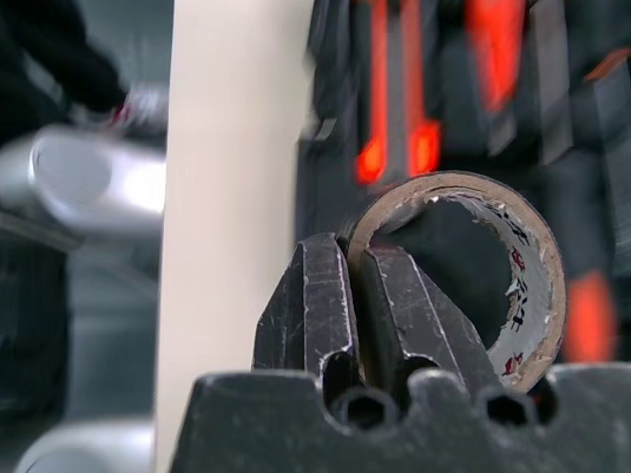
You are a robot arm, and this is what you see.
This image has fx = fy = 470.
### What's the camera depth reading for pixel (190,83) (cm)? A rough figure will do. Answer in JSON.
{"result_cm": 22}

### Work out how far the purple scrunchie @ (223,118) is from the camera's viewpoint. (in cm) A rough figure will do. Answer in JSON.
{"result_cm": null}

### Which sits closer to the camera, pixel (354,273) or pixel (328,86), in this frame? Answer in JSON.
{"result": "pixel (354,273)"}

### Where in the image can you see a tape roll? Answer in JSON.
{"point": [498, 269]}

